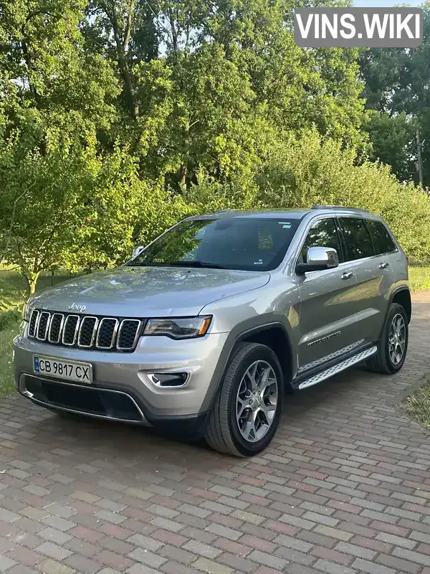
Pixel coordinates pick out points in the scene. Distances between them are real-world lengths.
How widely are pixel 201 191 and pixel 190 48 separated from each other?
13.2 m

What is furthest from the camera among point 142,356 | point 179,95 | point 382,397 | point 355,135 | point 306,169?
point 355,135

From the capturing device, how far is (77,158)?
10430 mm

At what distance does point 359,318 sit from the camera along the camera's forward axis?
567 centimetres

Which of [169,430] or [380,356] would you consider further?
[380,356]

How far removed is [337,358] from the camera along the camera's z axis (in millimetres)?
5289

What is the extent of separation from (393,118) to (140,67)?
82.9 ft

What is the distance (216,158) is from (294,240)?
21385 millimetres

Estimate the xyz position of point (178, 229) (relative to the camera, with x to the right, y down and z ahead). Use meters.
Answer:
(-0.38, -0.58, 5.73)

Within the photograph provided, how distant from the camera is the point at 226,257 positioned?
4863 millimetres

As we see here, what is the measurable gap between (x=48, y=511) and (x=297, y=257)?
8.90 ft

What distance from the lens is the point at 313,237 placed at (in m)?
5.12

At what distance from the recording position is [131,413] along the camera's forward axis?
144 inches

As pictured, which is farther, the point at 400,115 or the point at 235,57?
the point at 400,115

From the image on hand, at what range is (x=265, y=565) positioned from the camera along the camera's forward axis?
111 inches

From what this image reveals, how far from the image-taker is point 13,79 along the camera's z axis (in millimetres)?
20344

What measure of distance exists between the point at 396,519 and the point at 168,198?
12537 mm

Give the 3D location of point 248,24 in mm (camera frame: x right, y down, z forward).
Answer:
(1579, -12409, 26703)

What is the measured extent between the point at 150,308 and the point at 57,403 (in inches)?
39.6

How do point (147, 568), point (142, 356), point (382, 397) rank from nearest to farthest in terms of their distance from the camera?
point (147, 568) → point (142, 356) → point (382, 397)

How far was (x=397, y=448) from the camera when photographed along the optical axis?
4402mm

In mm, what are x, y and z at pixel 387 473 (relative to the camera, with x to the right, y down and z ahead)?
(1205, 1305, 3941)

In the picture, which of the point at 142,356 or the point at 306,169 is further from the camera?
the point at 306,169
